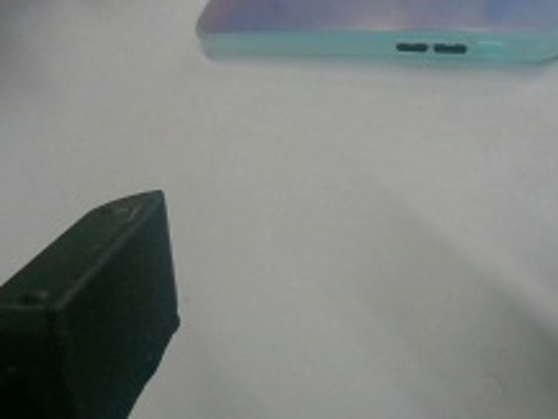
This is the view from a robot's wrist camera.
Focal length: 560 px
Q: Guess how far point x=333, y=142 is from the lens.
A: 7.2 inches.
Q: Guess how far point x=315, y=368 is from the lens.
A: 5.7 inches.
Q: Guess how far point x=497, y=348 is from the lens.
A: 4.9 inches.
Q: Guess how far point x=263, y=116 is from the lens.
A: 8.0 inches.
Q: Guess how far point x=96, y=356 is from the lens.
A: 3.0 inches.
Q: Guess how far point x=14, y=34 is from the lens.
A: 12.9 inches.
